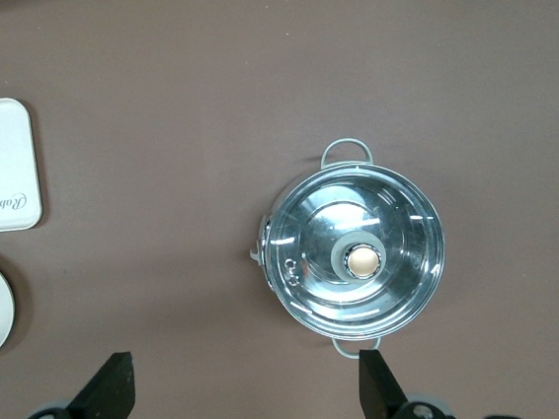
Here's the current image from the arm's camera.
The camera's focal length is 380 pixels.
(1) Would the spot at (x=306, y=295) be more than 1300 millimeters from the camera in this shot? Return a boolean.
Solution: false
(2) Estimate depth: the spot at (x=487, y=199). Give it in millimeters.
Solution: 643 millimeters
(3) Which has more distance from the camera: the spot at (x=152, y=310) or the spot at (x=437, y=264)?
Solution: the spot at (x=152, y=310)
